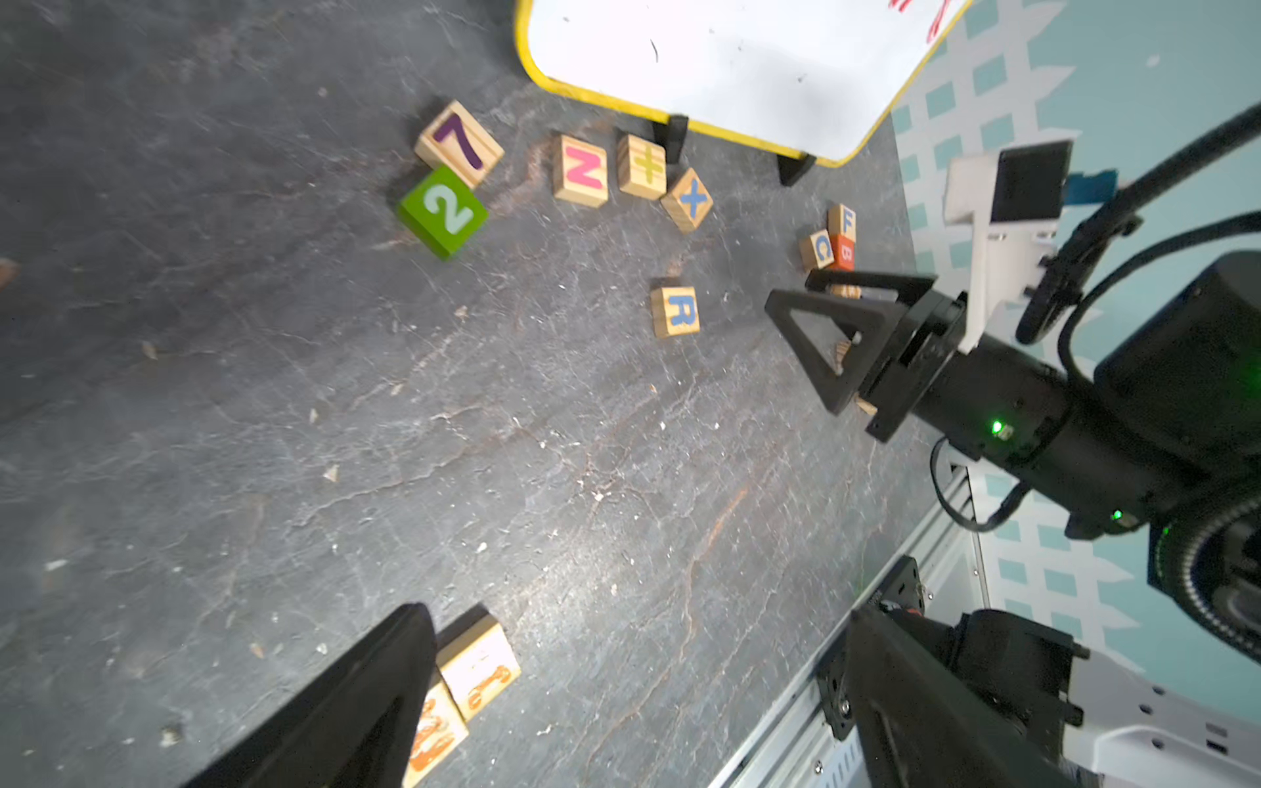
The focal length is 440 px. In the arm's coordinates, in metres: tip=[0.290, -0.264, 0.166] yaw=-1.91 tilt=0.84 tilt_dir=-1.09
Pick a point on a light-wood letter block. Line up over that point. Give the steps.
Light-wood letter block: at (453, 143)
Where the gripper would land: (446, 521)
Gap right in the image ≈ -0.009 m
Gap up in the image ≈ 0.172 m
Image right, in the arm's axes = (cos(yaw), sin(yaw)) = (cos(-1.91), sin(-1.91)) = (-0.333, -0.943)
Image up, in the arm's axes = (-sin(yaw), cos(yaw)) = (0.943, -0.333)
Move = gap right * image right + gap up * image up = -0.009 * (-0.333, -0.943) + 0.172 * (0.943, -0.333) = (0.165, -0.049) m
Target = tip + move = (0.290, -0.264) + (0.165, -0.049) = (0.455, -0.313) m
Length of the move = sqrt(0.165^2 + (-0.049)^2) = 0.172 m
Already lined up (within 0.02 m)? 0.172 >= 0.02, so no
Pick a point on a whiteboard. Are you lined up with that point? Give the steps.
Whiteboard: at (790, 72)
Where the gripper would land: (446, 521)
Gap right in the image ≈ 0.198 m
Gap up in the image ≈ 0.275 m
Image right, in the arm's axes = (cos(yaw), sin(yaw)) = (cos(-1.91), sin(-1.91)) = (-0.333, -0.943)
Image up, in the arm's axes = (-sin(yaw), cos(yaw)) = (0.943, -0.333)
Move = gap right * image right + gap up * image up = 0.198 * (-0.333, -0.943) + 0.275 * (0.943, -0.333) = (0.193, -0.278) m
Target = tip + move = (0.290, -0.264) + (0.193, -0.278) = (0.483, -0.542) m
Length of the move = sqrt(0.193^2 + (-0.278)^2) = 0.338 m
Lined up (within 0.02 m)? 0.338 >= 0.02, so no
